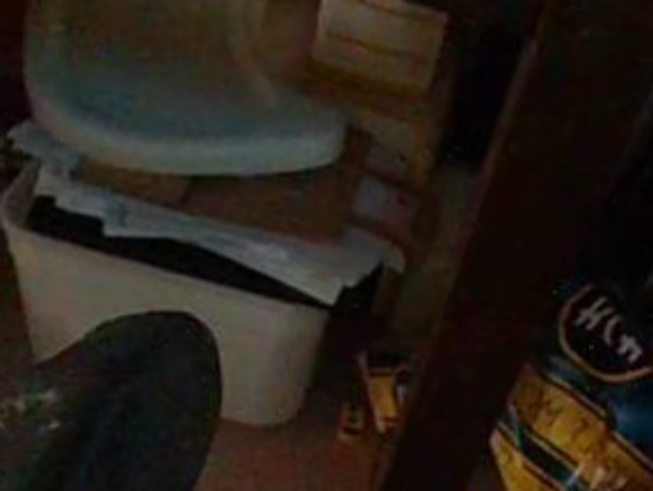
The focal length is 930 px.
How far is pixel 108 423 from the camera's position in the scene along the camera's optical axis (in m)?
0.076

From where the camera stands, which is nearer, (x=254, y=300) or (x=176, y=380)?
(x=176, y=380)

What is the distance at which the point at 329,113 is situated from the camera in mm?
914

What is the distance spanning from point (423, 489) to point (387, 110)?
1.330ft

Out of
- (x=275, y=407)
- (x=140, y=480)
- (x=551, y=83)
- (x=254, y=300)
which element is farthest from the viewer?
(x=275, y=407)

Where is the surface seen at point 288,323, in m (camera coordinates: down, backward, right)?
(0.073, -0.874, -0.032)

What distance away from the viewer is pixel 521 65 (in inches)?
17.72

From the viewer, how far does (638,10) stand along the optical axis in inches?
16.26

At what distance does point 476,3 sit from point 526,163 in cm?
8.8

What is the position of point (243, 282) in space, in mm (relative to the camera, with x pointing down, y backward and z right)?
(34, -865, -73)

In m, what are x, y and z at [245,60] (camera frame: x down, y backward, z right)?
(-0.182, -0.953, -0.076)

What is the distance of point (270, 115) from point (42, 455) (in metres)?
0.836

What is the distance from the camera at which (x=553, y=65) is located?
1.444 feet

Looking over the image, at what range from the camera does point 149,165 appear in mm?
853

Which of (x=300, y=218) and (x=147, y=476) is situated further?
(x=300, y=218)

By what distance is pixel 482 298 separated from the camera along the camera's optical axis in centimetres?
54.7

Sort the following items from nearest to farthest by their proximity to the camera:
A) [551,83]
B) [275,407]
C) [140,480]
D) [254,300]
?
[140,480] → [551,83] → [254,300] → [275,407]

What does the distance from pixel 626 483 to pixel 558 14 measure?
50.0cm

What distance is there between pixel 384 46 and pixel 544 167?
49.6 centimetres

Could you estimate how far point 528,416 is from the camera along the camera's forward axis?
0.847 m

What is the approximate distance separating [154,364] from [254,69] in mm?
875

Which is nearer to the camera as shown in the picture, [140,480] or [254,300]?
[140,480]

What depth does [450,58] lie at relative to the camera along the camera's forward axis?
95.8 cm
